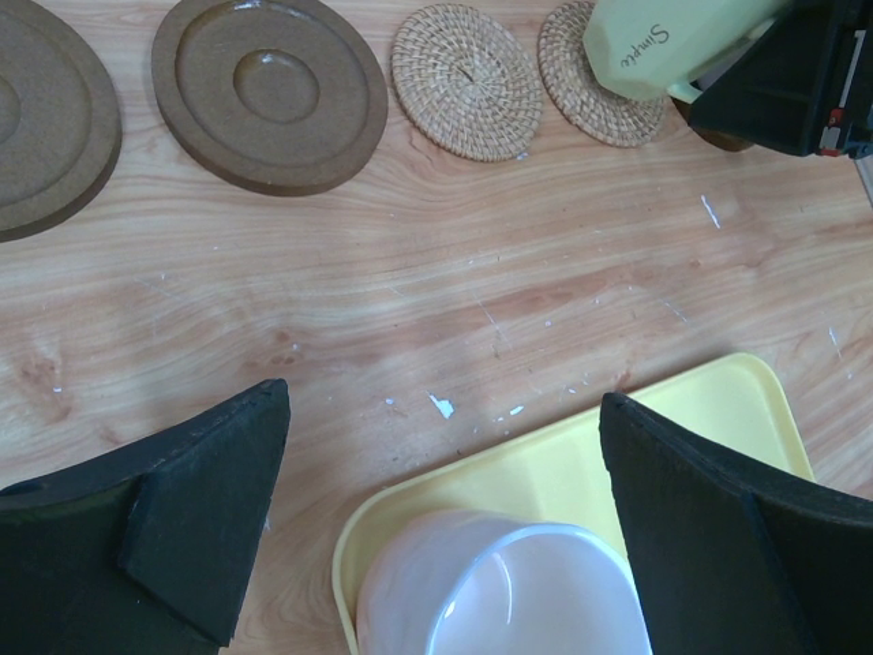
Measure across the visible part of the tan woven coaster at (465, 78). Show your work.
True span ≈ 9.5 cm
Edges: (394, 46), (539, 119)
Span in the image = √((539 − 394)² + (119 − 46)²) = 162 px
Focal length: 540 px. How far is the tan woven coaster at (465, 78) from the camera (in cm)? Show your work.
Distance = focal length × true span ÷ span in the image = 540 × 9.5 ÷ 162 = 31.7 cm
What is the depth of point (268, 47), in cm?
25.8
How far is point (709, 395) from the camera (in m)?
0.335
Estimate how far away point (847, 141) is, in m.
0.219
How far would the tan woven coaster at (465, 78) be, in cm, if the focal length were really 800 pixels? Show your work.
Distance = focal length × true span ÷ span in the image = 800 × 9.5 ÷ 162 = 46.9 cm
